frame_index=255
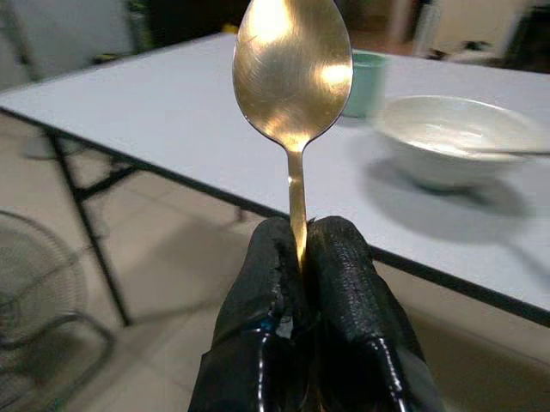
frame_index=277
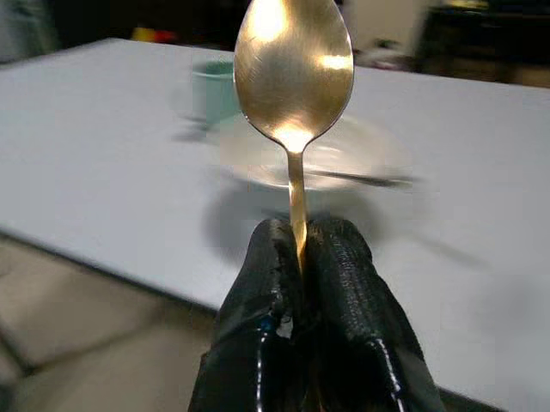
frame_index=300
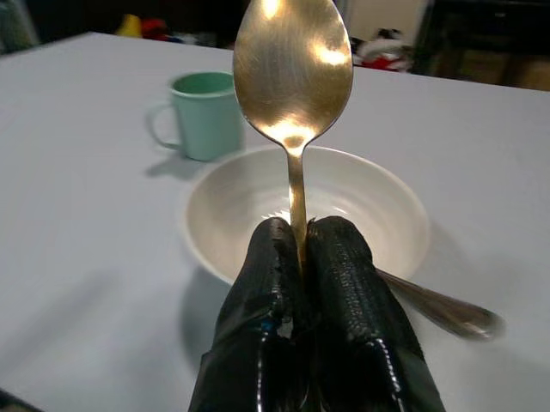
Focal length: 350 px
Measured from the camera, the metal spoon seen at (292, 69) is twelve centimetres away.
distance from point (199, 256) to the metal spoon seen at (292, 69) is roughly thirteen centimetres
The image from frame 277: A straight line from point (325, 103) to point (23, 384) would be one hundred two centimetres long.
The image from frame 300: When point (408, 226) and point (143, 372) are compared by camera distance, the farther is point (408, 226).
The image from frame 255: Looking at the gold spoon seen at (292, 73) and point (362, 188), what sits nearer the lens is the gold spoon seen at (292, 73).
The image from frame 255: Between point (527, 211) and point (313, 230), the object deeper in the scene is point (527, 211).
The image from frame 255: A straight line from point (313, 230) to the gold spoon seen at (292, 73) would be six centimetres long.
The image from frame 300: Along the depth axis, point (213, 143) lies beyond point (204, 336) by fifteen centimetres.
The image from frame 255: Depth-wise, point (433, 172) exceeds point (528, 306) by eight centimetres.
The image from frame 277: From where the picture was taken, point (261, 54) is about twelve centimetres away.
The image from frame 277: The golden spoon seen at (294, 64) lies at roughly twelve centimetres from the camera.
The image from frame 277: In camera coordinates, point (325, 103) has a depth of twelve centimetres.
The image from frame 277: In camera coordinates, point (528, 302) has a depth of twenty-four centimetres.
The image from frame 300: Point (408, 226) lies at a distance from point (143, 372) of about nineteen centimetres.
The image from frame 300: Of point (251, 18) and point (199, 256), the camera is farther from point (199, 256).
